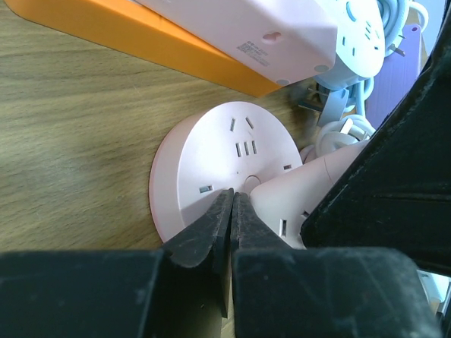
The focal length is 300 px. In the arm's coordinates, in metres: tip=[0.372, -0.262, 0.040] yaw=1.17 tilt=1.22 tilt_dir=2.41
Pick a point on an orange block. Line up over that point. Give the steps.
Orange block: pixel (73, 6)
Going straight down, the gripper lands at: (233, 196)
Error right in the image ≈ -0.078 m
Error up in the image ≈ 0.073 m
Image right, in the arm's axes = (cos(yaw), sin(yaw)) = (cos(1.17), sin(1.17)) = (0.390, 0.921)
Image up, in the arm's axes = (-sin(yaw), cos(yaw)) = (-0.921, 0.390)
Move = error right × image right + error up × image up = -0.078 × (0.390, 0.921) + 0.073 × (-0.921, 0.390) = (-0.098, -0.043) m
Goal = tip + move = (0.372, -0.262) + (-0.098, -0.043) = (0.274, -0.305) m
Length of the move = √((-0.098)² + (-0.043)²) = 0.107 m
Lined up to begin with (within 0.02 m)? 0.107 ≥ 0.02, so no
